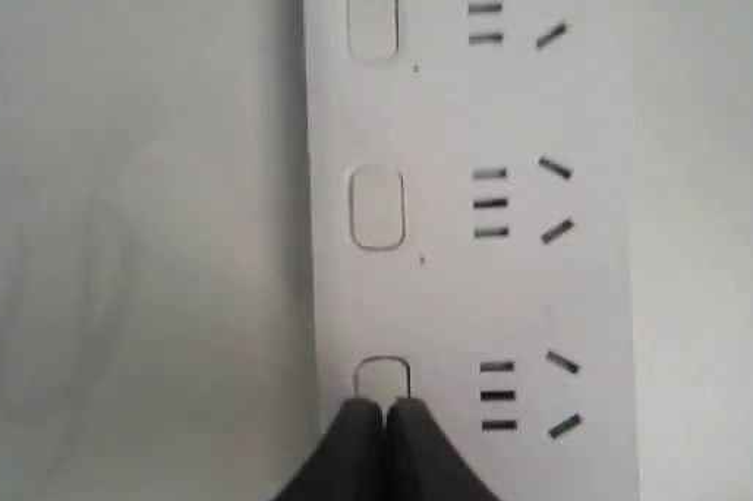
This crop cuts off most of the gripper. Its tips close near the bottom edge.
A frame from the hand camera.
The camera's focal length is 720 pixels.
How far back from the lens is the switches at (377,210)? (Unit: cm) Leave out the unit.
15.7

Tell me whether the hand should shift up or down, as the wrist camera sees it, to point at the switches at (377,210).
up

